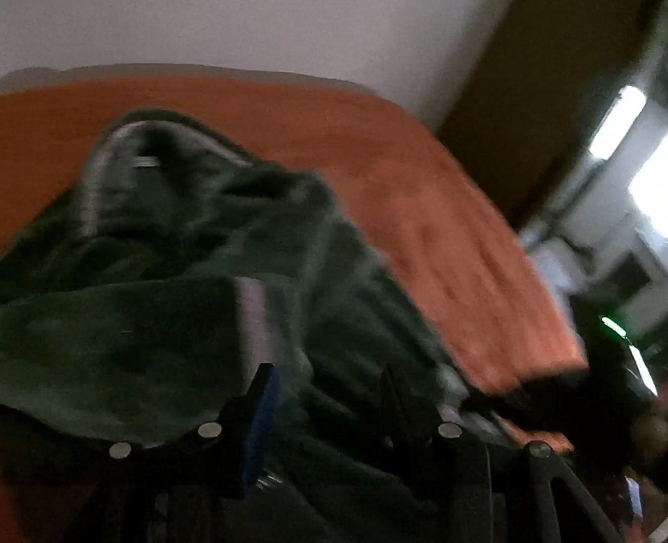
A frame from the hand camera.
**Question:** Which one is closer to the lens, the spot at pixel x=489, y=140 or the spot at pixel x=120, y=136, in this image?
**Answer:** The spot at pixel x=120, y=136

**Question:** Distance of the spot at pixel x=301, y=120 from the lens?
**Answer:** 611 millimeters

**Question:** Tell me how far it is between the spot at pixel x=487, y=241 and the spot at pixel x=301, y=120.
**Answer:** 459 millimeters

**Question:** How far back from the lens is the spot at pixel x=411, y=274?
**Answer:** 428 millimeters

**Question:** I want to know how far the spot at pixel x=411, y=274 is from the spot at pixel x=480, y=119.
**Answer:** 1116 millimeters

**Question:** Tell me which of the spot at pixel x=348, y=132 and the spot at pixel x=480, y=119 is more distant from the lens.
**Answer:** The spot at pixel x=480, y=119

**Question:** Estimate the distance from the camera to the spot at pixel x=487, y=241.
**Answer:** 571 millimeters

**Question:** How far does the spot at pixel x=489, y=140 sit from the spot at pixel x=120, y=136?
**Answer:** 1307 millimeters

